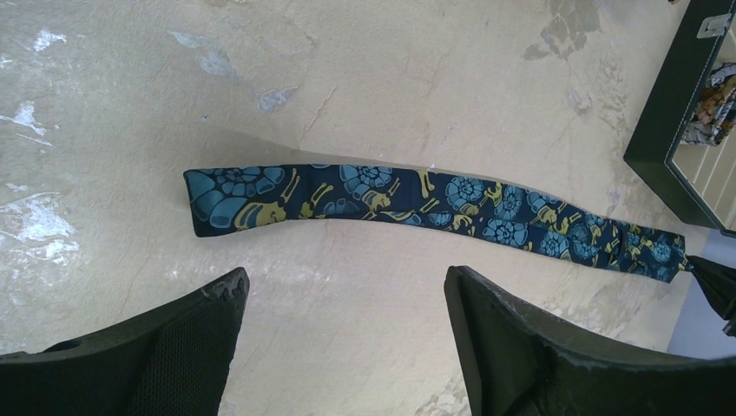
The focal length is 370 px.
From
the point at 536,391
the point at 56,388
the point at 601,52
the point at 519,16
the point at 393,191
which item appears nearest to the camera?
the point at 56,388

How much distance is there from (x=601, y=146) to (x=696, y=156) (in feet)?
0.430

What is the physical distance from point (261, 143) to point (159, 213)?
0.235ft

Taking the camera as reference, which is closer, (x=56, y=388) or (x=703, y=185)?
(x=56, y=388)

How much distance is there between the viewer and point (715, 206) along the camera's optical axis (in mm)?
510

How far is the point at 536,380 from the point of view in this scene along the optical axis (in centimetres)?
8.0

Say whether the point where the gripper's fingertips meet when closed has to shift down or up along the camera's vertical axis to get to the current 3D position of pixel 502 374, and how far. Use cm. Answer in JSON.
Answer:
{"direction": "down", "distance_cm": 2.0}

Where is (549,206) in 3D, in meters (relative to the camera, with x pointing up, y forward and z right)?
(0.005, 0.387, 0.184)

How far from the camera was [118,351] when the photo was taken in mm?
72

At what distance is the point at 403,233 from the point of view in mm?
304

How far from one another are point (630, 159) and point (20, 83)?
0.547 m

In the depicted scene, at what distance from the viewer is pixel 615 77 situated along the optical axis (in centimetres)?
40.7

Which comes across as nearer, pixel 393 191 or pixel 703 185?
pixel 393 191

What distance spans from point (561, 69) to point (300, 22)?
262 mm

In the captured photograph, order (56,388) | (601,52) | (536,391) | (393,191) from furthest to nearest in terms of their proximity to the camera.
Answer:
1. (601,52)
2. (393,191)
3. (536,391)
4. (56,388)

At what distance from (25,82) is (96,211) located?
67mm

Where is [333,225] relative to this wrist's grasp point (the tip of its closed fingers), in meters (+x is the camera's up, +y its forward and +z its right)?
(0.015, 0.122, -0.021)

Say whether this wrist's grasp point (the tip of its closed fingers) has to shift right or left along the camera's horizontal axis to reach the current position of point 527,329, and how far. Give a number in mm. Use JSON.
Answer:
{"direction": "right", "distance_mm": 43}

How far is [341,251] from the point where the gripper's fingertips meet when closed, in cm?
13.1

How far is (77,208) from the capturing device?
0.630 feet

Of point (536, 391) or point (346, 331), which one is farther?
point (346, 331)

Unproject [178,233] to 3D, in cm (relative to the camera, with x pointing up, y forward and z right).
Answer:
(-1.3, 21.9, -11.5)

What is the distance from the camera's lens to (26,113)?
175mm

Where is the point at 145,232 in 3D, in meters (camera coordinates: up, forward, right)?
(-0.012, 0.210, -0.130)

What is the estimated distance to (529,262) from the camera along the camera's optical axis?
0.399 m

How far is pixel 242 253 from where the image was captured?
0.241m
